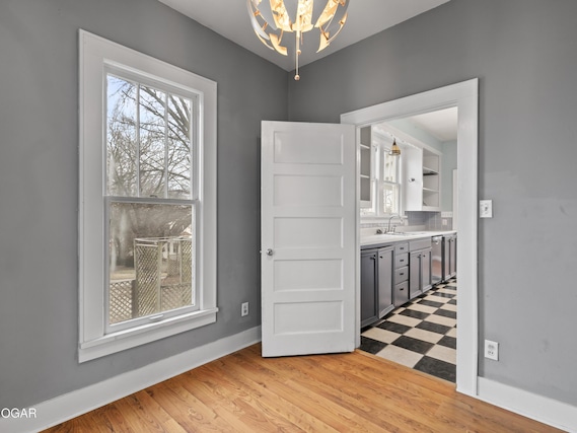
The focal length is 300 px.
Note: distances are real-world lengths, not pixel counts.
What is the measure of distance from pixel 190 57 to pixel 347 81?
140cm

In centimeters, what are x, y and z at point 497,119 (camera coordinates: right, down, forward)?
(138, -64, 203)

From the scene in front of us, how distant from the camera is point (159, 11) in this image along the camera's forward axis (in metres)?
2.23

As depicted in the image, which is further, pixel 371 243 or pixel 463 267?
pixel 371 243

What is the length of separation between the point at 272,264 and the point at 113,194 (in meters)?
1.33

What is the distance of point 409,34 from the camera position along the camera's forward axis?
245cm

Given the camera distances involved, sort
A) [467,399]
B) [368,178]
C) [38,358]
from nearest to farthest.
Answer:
[38,358] → [467,399] → [368,178]

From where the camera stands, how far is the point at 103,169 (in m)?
1.97

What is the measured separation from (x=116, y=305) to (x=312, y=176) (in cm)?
181

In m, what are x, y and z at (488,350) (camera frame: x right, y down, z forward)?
(1.34, 0.90, 2.06)

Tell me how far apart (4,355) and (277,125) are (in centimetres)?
234

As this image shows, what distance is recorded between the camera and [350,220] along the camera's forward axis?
273cm

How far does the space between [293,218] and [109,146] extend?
149 centimetres

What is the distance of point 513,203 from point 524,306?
655mm

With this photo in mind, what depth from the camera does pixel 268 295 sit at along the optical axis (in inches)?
104

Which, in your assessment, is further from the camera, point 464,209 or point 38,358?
point 464,209

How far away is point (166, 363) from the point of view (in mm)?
2274

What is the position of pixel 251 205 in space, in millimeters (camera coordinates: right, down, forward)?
(-353, -107, 2916)

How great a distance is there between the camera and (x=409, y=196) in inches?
215

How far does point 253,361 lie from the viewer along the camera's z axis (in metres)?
2.57

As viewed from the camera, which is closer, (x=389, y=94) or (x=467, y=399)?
(x=467, y=399)

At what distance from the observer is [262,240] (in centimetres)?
263

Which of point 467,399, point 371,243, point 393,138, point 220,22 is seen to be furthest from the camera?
point 393,138
